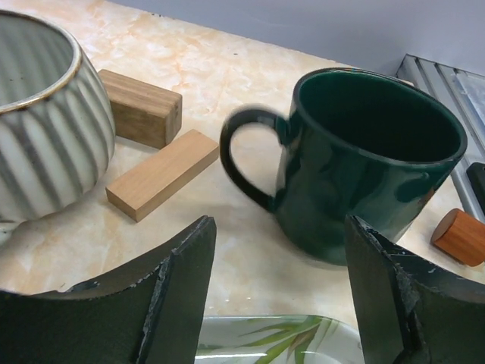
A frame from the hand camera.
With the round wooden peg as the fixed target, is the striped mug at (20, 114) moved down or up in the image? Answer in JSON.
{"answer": "down"}
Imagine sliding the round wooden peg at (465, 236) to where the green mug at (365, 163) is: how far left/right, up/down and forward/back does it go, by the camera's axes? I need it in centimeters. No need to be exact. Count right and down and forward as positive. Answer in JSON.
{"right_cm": -9, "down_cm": -4, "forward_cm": -8}
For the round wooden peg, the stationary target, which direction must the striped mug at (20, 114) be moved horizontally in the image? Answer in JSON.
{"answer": "right"}
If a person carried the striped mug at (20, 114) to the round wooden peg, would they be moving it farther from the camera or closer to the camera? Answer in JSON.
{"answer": "farther"}
